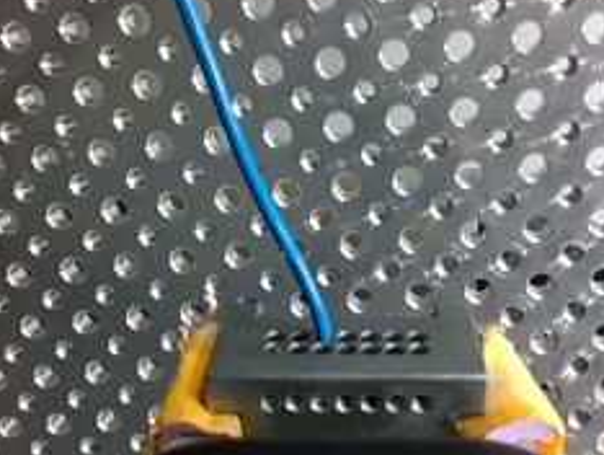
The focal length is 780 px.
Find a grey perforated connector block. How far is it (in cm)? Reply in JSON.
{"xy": [385, 383], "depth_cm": 11.3}
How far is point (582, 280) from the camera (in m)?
0.255
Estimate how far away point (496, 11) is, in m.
0.234
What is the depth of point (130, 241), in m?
0.268
